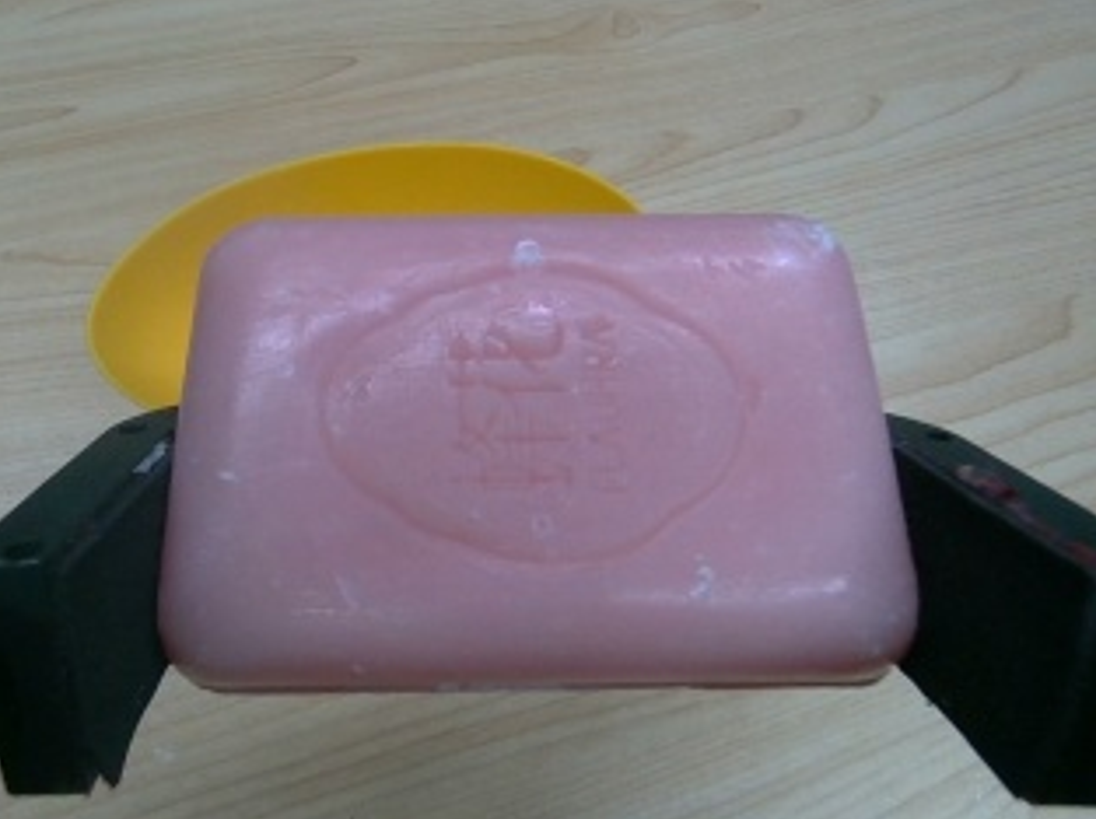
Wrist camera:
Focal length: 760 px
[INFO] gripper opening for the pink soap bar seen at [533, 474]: 0.049 m
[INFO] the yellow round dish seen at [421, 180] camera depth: 0.187 m
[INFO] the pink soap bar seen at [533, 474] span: 0.074 m
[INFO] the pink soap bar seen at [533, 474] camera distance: 0.076 m
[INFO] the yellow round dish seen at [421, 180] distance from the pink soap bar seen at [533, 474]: 0.128 m
